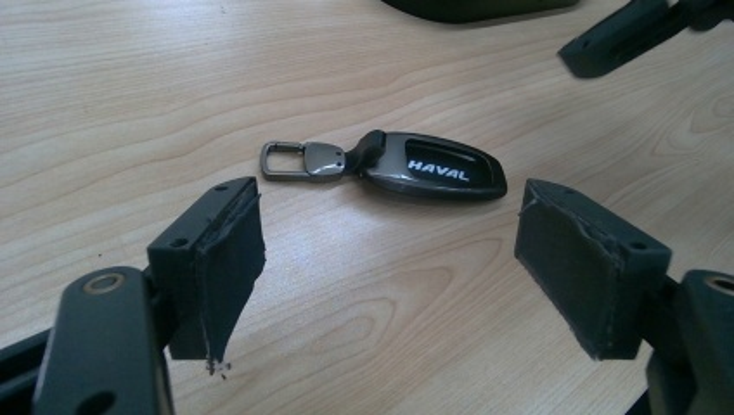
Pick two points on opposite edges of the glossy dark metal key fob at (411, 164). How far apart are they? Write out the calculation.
Real size ~ 13.3 cm
Edge pixels: (264, 147), (503, 175)
Apparent size = sqrt((503 - 264)**2 + (175 - 147)**2) = 241 px
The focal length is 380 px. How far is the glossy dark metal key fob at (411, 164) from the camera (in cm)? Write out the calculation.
Distance = focal length * real size / apparent size = 380 * 13.3 / 241 = 21.0 cm
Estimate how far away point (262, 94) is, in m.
0.212
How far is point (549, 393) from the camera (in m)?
0.174
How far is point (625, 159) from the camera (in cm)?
28.0
